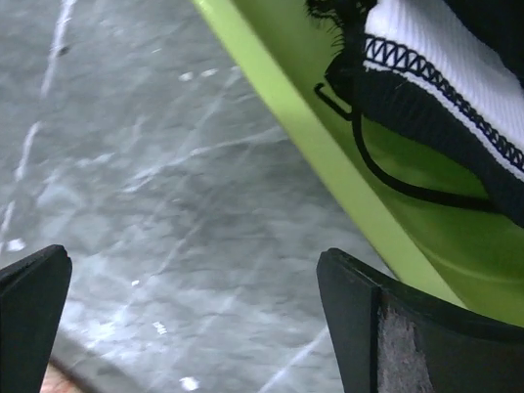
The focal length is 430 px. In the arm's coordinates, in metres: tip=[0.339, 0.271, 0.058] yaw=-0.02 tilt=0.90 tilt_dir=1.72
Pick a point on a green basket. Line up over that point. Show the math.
Green basket: at (458, 253)
Where the gripper would land: (218, 246)
Offset right in the image: about 0.101 m
Offset up in the image: about -0.001 m
Image right, in the arm's axes = (cos(yaw), sin(yaw)) = (cos(-0.02), sin(-0.02)) = (1.000, -0.020)
Image up, in the arm's axes = (-sin(yaw), cos(yaw)) = (0.020, 1.000)
Move = offset right * image right + offset up * image up = 0.101 * (1.000, -0.020) + (-0.001) * (0.020, 1.000) = (0.101, -0.003) m
Goal = tip + move = (0.339, 0.271) + (0.101, -0.003) = (0.440, 0.268) m
Distance to move = sqrt(0.101^2 + (-0.003)^2) = 0.101 m
Lined up before the move (within 0.02 m)? 0.101 >= 0.02, so no
